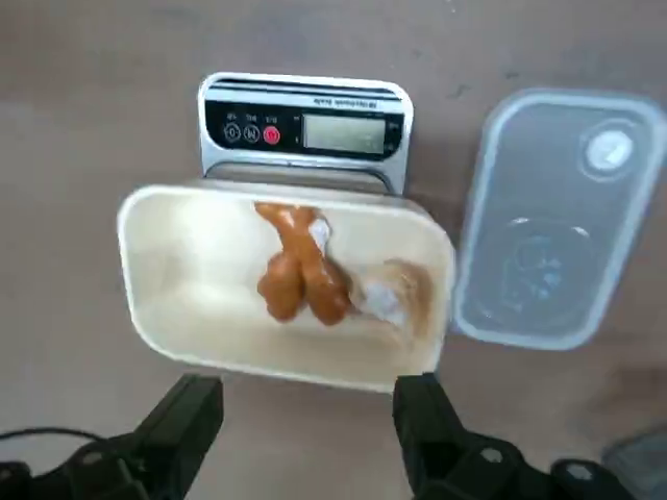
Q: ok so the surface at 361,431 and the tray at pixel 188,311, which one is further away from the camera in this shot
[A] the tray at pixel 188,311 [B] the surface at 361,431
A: B
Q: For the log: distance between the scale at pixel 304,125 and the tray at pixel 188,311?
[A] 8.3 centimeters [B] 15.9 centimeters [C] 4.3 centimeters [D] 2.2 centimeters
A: B
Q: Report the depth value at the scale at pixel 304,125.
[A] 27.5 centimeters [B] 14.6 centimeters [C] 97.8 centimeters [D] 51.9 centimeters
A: A
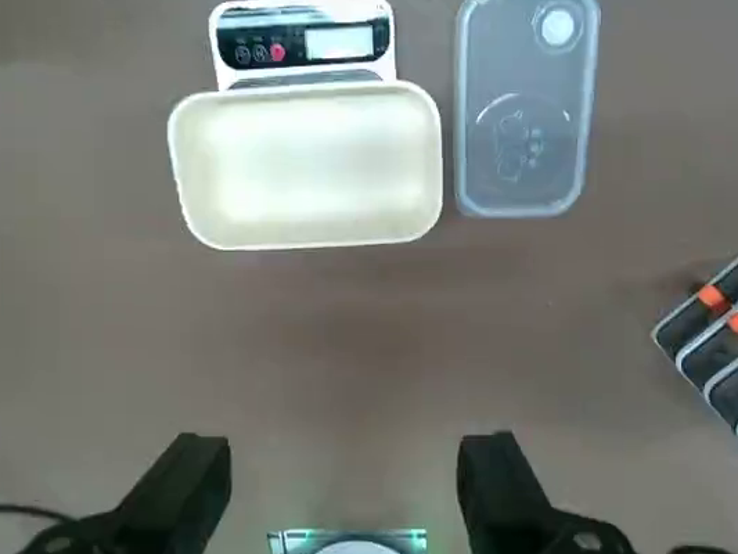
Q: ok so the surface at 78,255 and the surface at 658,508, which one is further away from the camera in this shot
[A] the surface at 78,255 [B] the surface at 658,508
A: B
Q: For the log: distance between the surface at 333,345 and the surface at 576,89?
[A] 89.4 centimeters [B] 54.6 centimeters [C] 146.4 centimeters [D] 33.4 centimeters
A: D
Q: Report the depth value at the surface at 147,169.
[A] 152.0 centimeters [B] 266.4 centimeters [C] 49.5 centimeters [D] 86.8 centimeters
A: C
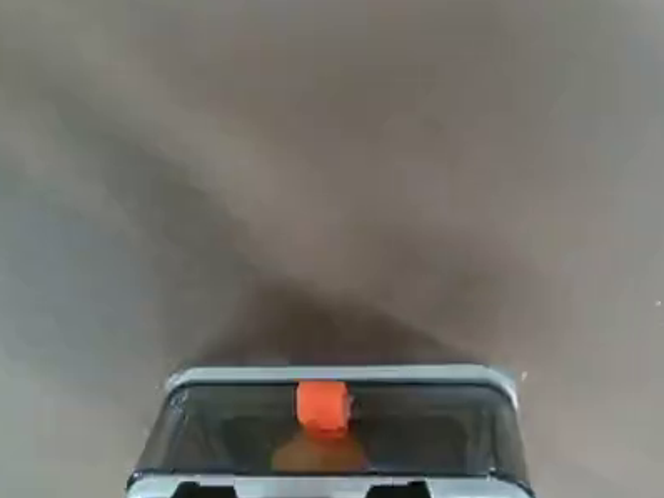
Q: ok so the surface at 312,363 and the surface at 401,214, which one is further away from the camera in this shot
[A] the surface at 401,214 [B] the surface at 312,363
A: B
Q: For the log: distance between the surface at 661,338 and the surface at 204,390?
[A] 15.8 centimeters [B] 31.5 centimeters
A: A
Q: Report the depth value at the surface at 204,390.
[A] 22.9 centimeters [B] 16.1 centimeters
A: A
